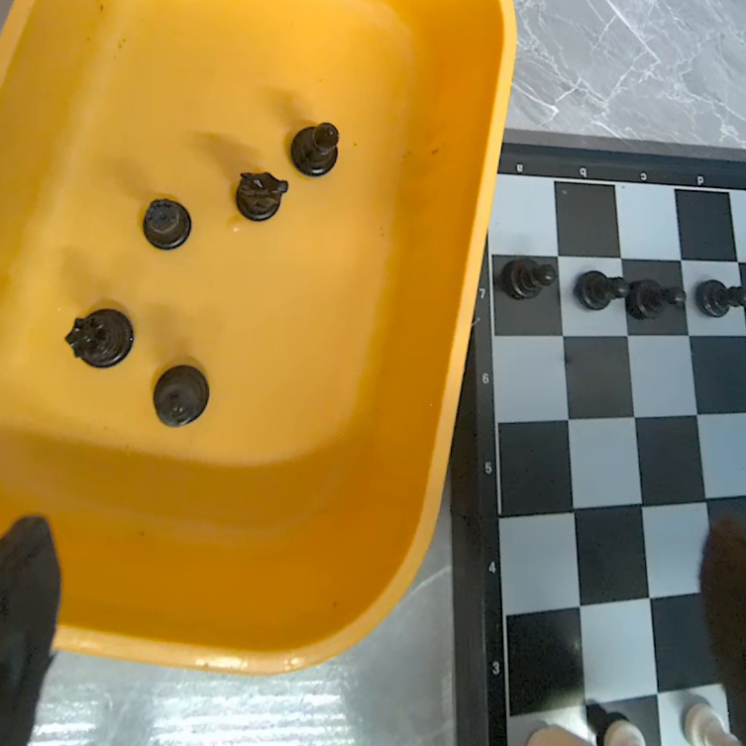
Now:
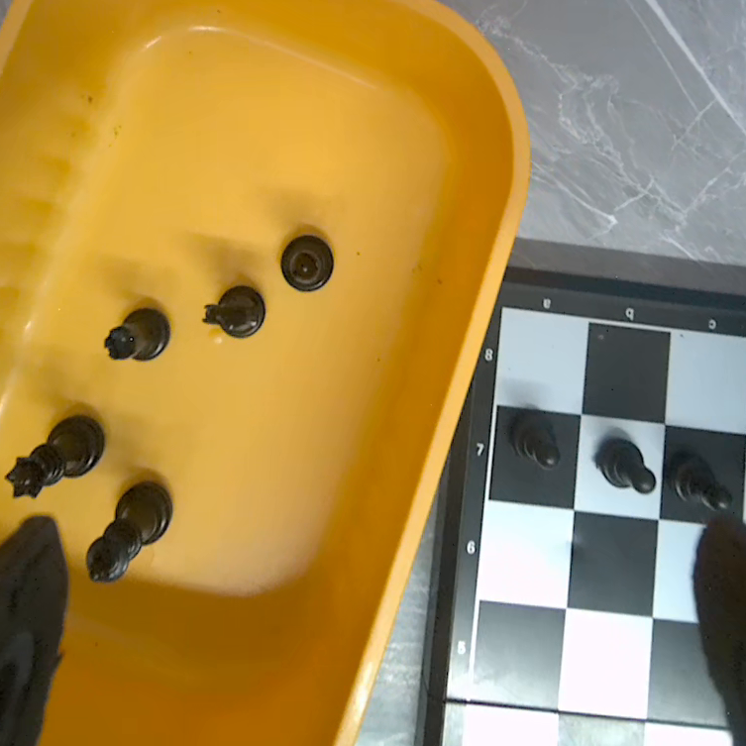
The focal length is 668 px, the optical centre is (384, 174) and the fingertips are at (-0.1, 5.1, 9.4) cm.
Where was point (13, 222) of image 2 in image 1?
[47, 116]
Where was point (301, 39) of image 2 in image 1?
out of view
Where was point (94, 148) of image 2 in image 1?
[99, 60]
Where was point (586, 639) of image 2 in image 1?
[587, 444]
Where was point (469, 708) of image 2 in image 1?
[502, 520]
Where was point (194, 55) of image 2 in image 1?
out of view
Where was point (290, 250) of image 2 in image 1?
[297, 141]
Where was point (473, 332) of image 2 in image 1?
[484, 189]
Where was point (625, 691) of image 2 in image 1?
[623, 484]
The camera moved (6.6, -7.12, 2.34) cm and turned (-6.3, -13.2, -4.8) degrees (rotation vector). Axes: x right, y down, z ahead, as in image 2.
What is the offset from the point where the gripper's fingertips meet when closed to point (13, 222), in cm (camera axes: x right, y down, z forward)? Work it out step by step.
Same point in image 1: (47, 116)
Lens distortion: small
With the camera's turn undone = (47, 116) rotated by (6.3, 13.2, 4.8) degrees = (227, 28)
Shift in x = 227 - 13 = 214 px
Pixels from centre = 227 - 384 = -157 px
Depth = (focal length · move right - pixels from centre · move ahead) / shift = (668 · 6.6 - (-157) · 2.34) / 214 = (4408.8 - (-367.38)) / 214 = 4776.18 / 214 = 22.3 cm
Right of the camera = (x - centre x) · depth / focal length = (13 - 384) · 22.3 / 668 = -12.4 cm
Down from the camera = (y - centre y) · depth / focal length = (222 - 174) · 22.3 / 668 = 1.6 cm
From the fingertips = (right, down, depth) - fingertips = (-12.4, 1.6, 22.3) - (-0.1, 5.1, 9.4) = (-12.3, -3.5, 12.9) cm
Between the fingers? no
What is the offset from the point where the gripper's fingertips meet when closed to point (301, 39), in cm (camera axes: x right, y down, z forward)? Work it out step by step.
Same point in image 1: out of view, so can't triangulate
Depth by eye ≈ 25.9 cm
Right of the camera ≈ -3.2 cm
Down from the camera ≈ -4.9 cm
From the fingertips = (right, down, depth) - fingertips = (-3.2, -4.9, 25.9) - (-0.1, 5.1, 9.4) = (-3.1, -10.0, 16.5) cm
Between the fingers? no
